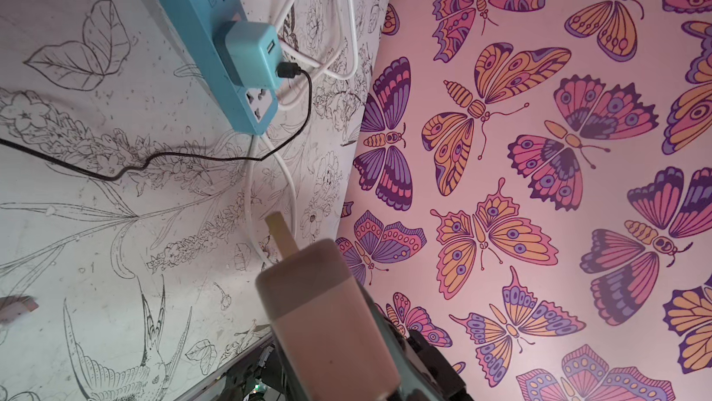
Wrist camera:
(1) How wide do my fingers need to spread to hold the teal charger at [251, 40]?
Solution: About 50 mm.
(2) how far apart the blue power strip at [199, 7] and the teal charger at [251, 40]
Solution: 41 mm or so.
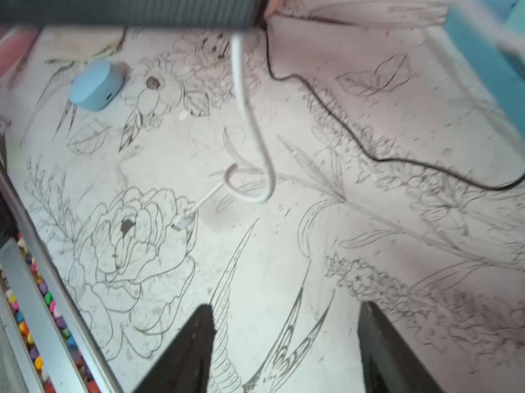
(3) How wide do my fingers need to spread to hold the small light-blue rounded case at [97, 83]?
Solution: About 57 mm.
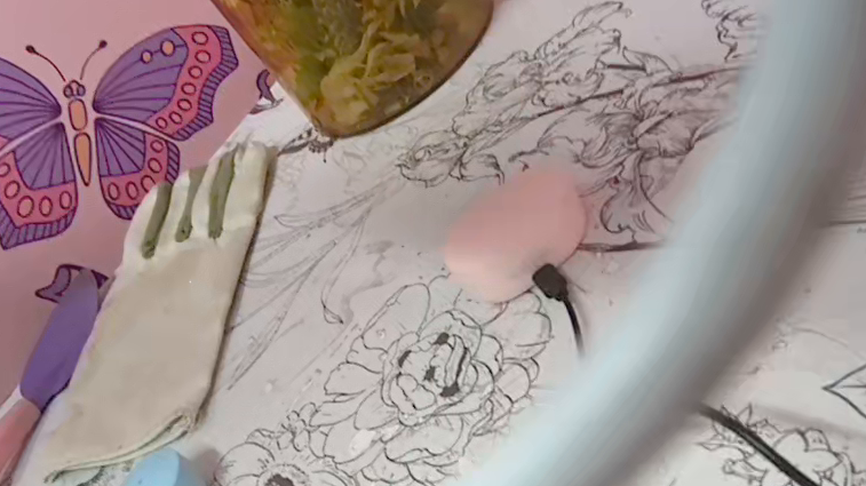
(4) How wide do my fingers need to spread to hold the pink charger at [518, 231]?
Solution: About 57 mm.
